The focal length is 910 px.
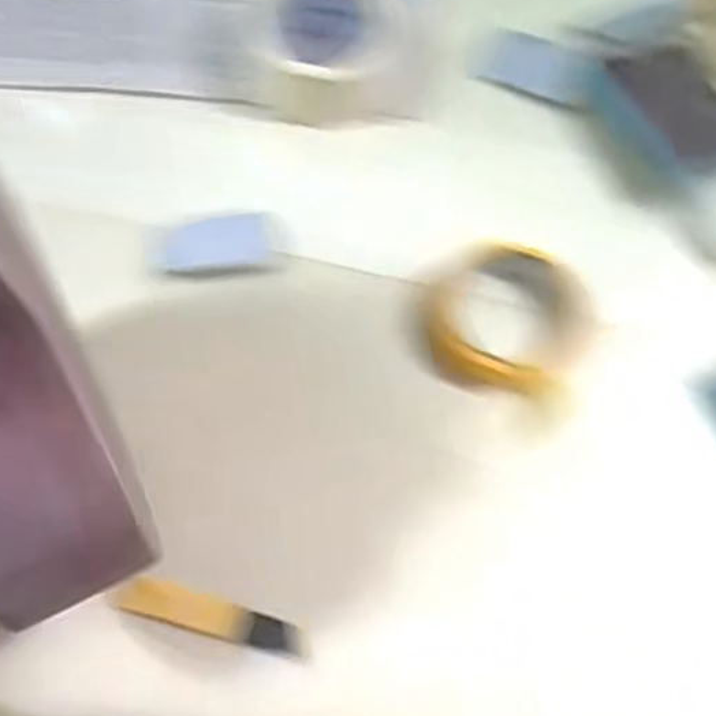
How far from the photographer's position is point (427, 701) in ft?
1.630

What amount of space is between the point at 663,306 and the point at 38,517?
1.334 feet

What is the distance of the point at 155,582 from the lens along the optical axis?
50.2 cm

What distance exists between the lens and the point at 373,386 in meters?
0.562

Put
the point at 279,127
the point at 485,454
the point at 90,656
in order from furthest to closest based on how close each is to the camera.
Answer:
1. the point at 279,127
2. the point at 485,454
3. the point at 90,656

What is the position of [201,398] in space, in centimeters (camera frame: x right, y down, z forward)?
(-9.5, 2.4, 55.2)

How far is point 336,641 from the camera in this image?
508 millimetres

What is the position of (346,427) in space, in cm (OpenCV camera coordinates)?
(-0.7, 4.2, 55.2)

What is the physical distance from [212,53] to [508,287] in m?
0.278

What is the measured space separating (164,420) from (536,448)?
8.78 inches

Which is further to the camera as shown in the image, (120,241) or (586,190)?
(586,190)

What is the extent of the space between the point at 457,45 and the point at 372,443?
0.317m

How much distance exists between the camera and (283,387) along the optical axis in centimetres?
55.8

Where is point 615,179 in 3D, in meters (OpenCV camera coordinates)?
(0.192, -0.133, 0.679)

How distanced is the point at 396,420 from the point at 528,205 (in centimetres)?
24.8

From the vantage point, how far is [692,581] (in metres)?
0.565

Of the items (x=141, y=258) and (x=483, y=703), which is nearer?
(x=483, y=703)

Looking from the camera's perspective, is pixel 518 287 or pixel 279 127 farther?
pixel 279 127

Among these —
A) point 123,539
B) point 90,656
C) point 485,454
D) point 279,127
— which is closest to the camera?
point 123,539

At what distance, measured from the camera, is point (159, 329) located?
570 mm

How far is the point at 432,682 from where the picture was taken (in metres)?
0.502

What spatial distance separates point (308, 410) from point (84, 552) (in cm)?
20.6

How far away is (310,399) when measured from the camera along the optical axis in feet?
1.827
